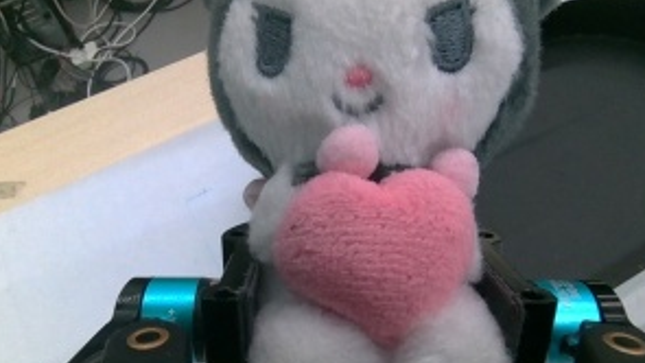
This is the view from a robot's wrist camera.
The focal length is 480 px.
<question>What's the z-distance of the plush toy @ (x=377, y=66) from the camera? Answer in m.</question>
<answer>It's about 0.061m away.</answer>
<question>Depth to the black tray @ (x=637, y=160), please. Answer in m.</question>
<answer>It's 0.266m away.</answer>
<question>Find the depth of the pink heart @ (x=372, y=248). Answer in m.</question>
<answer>Somewhere near 0.054m.</answer>
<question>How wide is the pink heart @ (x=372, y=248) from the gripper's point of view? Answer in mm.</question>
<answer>Roughly 22mm.</answer>
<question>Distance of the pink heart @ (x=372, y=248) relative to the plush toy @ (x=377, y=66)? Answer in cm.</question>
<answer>Around 2.4cm, point to point.</answer>
